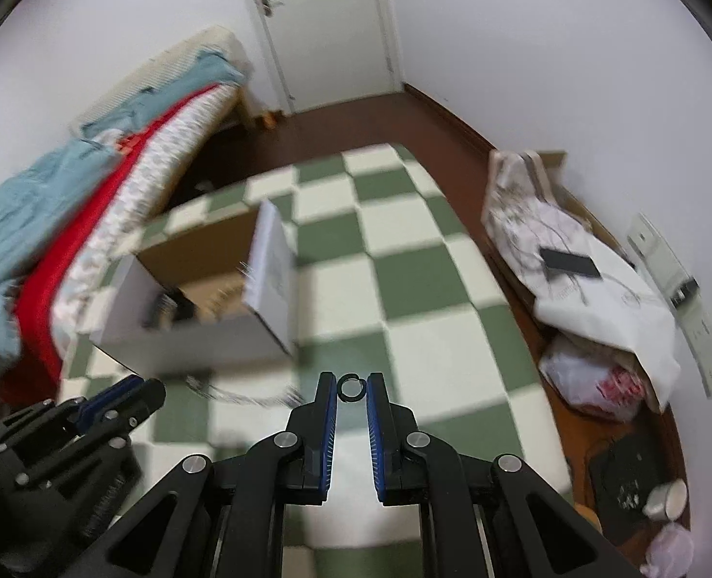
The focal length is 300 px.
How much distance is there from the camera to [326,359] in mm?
230

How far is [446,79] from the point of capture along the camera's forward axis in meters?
1.269

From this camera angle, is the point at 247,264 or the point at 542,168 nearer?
the point at 247,264

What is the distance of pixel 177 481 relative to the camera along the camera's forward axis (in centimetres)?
4.9

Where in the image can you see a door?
[324, 39]

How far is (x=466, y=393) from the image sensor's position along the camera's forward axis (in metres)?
0.193

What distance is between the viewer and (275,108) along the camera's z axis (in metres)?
1.951

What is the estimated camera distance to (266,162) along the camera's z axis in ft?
4.965

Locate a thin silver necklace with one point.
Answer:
(242, 395)

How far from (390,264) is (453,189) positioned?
95.4cm

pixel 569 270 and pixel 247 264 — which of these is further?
pixel 569 270

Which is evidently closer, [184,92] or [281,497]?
[281,497]

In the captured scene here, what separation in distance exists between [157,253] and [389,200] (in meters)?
0.272

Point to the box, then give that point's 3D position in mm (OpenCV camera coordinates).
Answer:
(192, 336), at (-120, 34, 195)

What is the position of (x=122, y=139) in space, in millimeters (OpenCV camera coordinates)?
(-1518, -1017, 1331)

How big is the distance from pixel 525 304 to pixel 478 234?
0.303 m

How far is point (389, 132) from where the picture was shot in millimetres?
1488

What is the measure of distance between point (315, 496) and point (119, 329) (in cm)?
28.5

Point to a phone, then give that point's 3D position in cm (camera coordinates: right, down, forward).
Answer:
(569,261), at (46.2, -6.7, 52.7)

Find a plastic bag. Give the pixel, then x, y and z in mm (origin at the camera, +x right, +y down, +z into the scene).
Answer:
[595,383], at (477, 178, 429)

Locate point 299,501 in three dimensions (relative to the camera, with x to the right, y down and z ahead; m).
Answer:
(-0.014, 0.052, 0.059)

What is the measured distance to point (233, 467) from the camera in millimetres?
62
